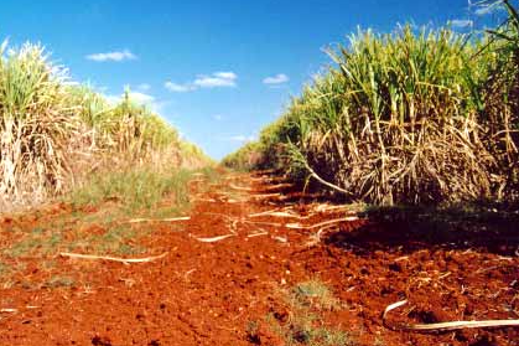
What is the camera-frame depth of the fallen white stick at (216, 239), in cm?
374.2
